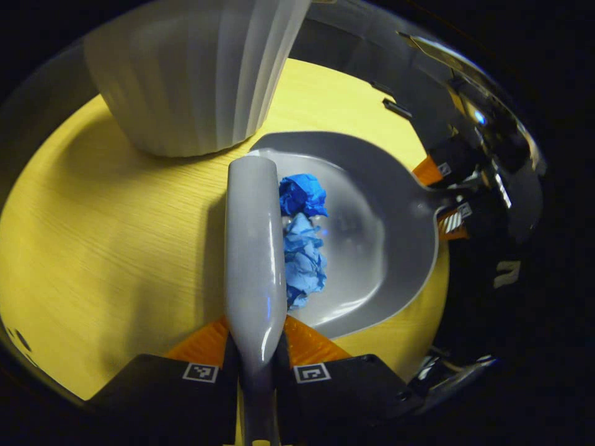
Which is nearest the camera out of the surface at (388, 339) and the surface at (142, 325)?
a. the surface at (388, 339) b. the surface at (142, 325)
b
From where this photo was taken, how far away is the surface at (262, 187)?
a. 12.1 centimetres b. 23.9 centimetres
a
If I'm looking through this camera, how far away is the surface at (121, 337)?
a. 16.9 centimetres b. 4.5 centimetres c. 8.8 centimetres d. 2.3 centimetres
c
Depth estimate for the surface at (237, 148), please.
a. 18.9 centimetres b. 9.2 centimetres c. 78.6 centimetres d. 38.5 centimetres
a
Can you tell how far the surface at (282, 318) is from the camera?
a. 10.1 centimetres b. 3.4 centimetres c. 2.0 centimetres d. 5.9 centimetres
a
How far off is the surface at (143, 290) from whoever took this picture?
a. 6.5 centimetres b. 20.0 centimetres c. 3.7 centimetres d. 11.4 centimetres
d
